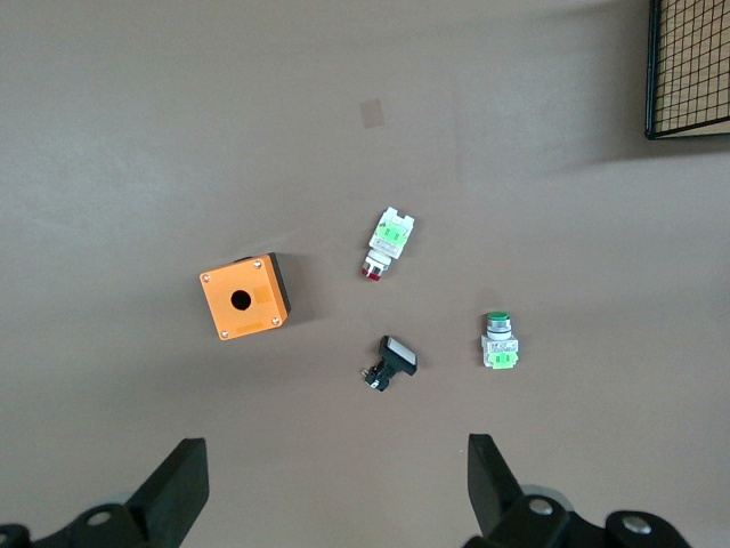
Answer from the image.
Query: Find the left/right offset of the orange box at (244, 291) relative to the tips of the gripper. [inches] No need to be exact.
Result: 5 left
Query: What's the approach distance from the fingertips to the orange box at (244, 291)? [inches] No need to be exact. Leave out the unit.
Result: 12
